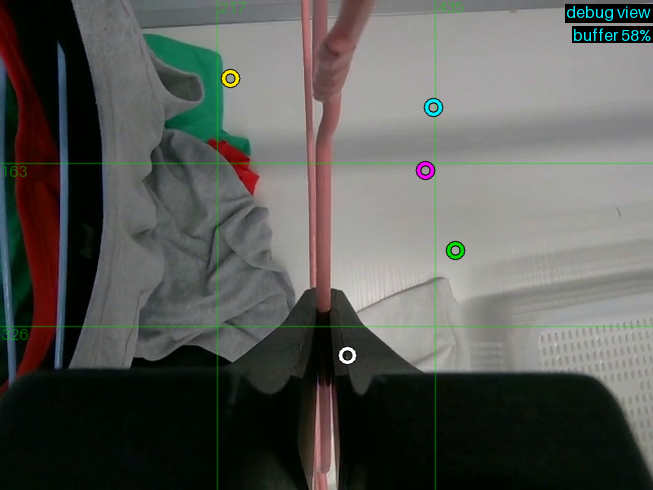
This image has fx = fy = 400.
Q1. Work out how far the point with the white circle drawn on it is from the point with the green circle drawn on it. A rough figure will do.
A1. About 46 cm.

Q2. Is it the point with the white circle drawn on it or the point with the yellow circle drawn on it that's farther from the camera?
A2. The point with the yellow circle drawn on it.

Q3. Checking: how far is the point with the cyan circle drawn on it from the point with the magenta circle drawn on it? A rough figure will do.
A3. About 9 cm.

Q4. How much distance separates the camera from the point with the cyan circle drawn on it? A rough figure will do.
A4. About 52 cm.

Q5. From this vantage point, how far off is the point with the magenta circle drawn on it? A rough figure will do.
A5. About 52 cm.

